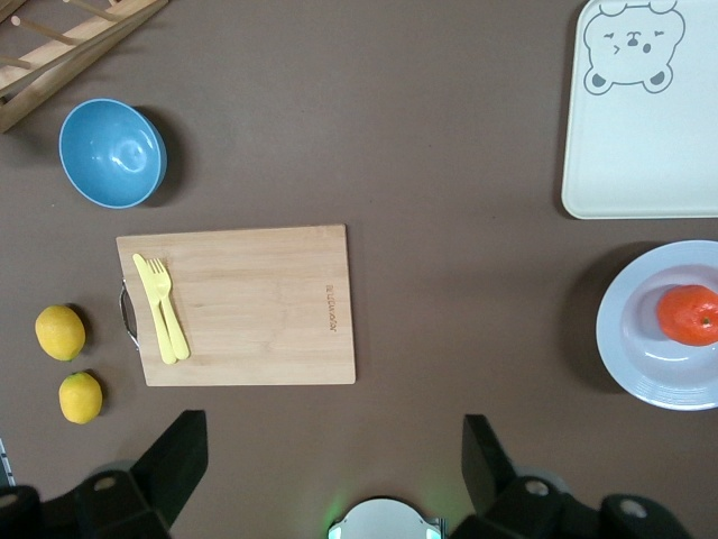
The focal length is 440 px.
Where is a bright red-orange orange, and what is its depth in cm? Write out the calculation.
Pixel: (687, 309)
Opposite edges: (687, 285), (687, 344)
Size in the image = 344 - 285 = 59 px
Actual size: about 7.7 cm
Distance = focal length * actual size / size in the image = 440 * 7.7 / 59 = 57.4 cm
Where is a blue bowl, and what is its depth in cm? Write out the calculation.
Pixel: (113, 154)
Opposite edges: (76, 187), (145, 118)
Size in the image = sqrt((145 - 76)^2 + (187 - 118)^2) = 98 px
Actual size: about 13.0 cm
Distance = focal length * actual size / size in the image = 440 * 13.0 / 98 = 58.4 cm
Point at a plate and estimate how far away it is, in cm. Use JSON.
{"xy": [671, 375], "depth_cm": 61.9}
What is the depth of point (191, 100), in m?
0.58
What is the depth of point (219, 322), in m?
0.64
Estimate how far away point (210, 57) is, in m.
0.56
